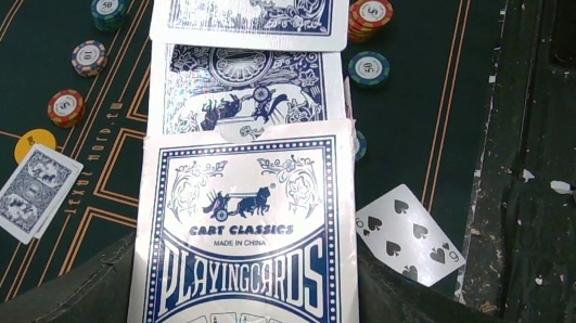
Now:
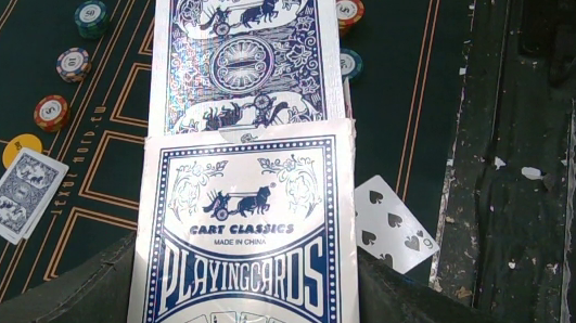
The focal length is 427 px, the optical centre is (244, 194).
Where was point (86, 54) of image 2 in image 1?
[102, 48]
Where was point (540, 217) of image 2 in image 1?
[569, 233]
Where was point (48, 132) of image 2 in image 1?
[62, 128]
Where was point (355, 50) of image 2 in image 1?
[382, 53]
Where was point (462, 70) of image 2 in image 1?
[492, 78]
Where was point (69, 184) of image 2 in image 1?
[84, 183]
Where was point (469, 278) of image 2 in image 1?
[493, 292]
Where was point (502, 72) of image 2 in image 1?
[532, 81]
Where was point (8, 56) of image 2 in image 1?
[20, 47]
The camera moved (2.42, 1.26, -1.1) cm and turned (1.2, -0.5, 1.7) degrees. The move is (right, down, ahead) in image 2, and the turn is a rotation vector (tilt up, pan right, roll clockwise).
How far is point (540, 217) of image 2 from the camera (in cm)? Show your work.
Match in image 1: (569, 233)
Lens distortion: small
Corrected for the turn = (569, 233) rotated by (-1.2, 0.5, -1.7) degrees = (577, 233)
Parallax in x = 577 − 540 = 37 px
Pixels from centre = 577 − 244 = 333 px
Depth = (focal length × move right − pixels from centre × move ahead) / parallax = (427 × 2.42 − 333 × (-1.1)) / 37 = (1033.34 − (-366.3)) / 37 = 1399.64 / 37 = 37.8 cm
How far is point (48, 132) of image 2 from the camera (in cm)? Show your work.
Match in image 1: (62, 128)
Lens distortion: small
Corrected for the turn = (62, 128) rotated by (-1.2, 0.5, -1.7) degrees = (65, 143)
Parallax in x = 65 − 48 = 17 px
Pixels from centre = 65 − 244 = -179 px
Depth = (focal length × move right − pixels from centre × move ahead) / parallax = (427 × 2.42 − (-179) × (-1.1)) / 17 = (1033.34 − 196.9) / 17 = 836.44 / 17 = 49.2 cm
